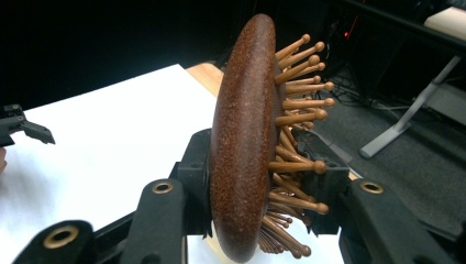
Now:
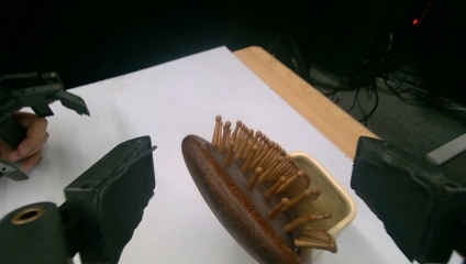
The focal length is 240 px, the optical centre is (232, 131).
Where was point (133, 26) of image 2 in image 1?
[83, 40]
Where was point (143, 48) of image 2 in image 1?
[94, 62]
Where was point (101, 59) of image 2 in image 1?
[48, 74]
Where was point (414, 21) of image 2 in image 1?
[345, 34]
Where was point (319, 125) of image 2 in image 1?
hidden
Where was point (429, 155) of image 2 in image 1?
[363, 149]
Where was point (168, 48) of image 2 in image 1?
[121, 61]
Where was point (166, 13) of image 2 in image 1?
[117, 27]
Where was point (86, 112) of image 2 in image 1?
[51, 141]
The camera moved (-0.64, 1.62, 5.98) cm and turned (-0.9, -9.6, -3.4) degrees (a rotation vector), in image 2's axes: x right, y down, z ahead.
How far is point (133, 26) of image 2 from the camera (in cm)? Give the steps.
Same point in image 1: (83, 40)
Lens distortion: small
With the camera's turn undone = (83, 40) rotated by (0.9, 9.6, 3.4) degrees = (138, 36)
Shift in y = 36 - 26 = 10 px
Pixels from centre = 36 - 131 = -95 px
Depth = (focal length * move down - pixels from centre * move ahead) / shift = (240 * 1.62 - (-95) * 5.98) / 10 = (388.8 - (-568.1)) / 10 = 956.9 / 10 = 95.7 cm
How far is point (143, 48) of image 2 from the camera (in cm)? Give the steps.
Same point in image 1: (94, 62)
Lens distortion: small
With the camera's turn undone = (94, 62) rotated by (0.9, 9.6, 3.4) degrees = (147, 57)
Shift in y = 57 - 48 = 9 px, too small to triangulate
Depth ≈ 102.5 cm
